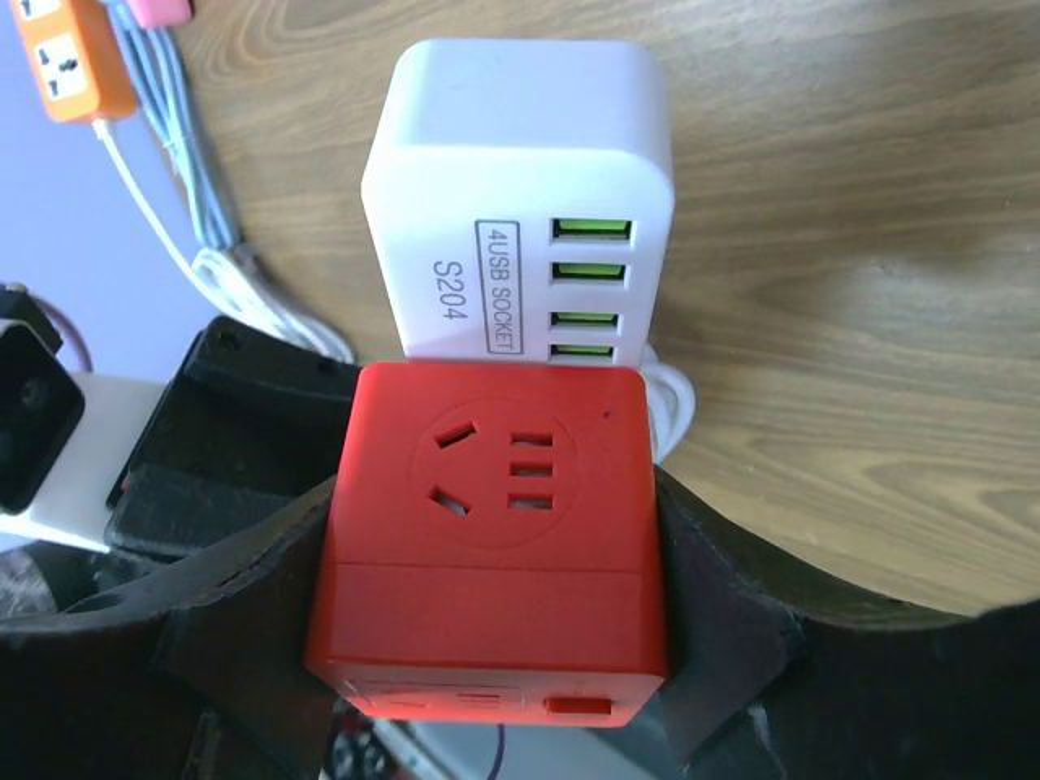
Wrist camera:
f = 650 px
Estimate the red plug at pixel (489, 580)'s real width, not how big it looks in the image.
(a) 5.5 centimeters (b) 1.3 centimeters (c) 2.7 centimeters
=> a
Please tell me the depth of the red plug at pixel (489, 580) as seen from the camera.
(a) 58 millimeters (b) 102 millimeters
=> b
